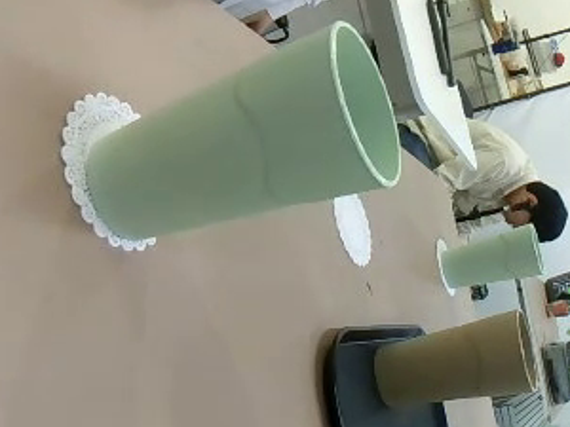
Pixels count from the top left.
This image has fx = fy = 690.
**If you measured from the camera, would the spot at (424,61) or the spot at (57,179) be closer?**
the spot at (57,179)

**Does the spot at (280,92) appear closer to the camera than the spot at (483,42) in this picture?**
yes

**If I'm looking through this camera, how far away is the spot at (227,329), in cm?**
approx. 47.1 cm

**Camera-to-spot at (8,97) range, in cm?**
approx. 33.9 cm

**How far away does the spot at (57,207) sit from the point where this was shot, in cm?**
approx. 35.3 cm

